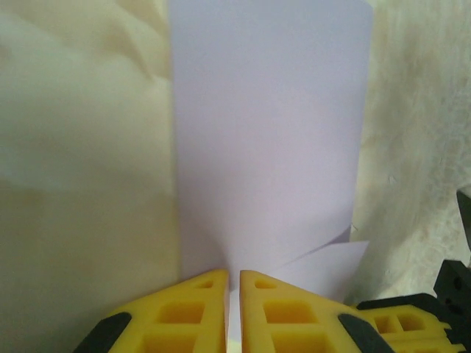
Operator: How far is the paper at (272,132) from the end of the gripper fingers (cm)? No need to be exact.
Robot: 5 cm
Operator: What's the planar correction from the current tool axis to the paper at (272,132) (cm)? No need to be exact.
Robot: right: 1 cm / up: 4 cm
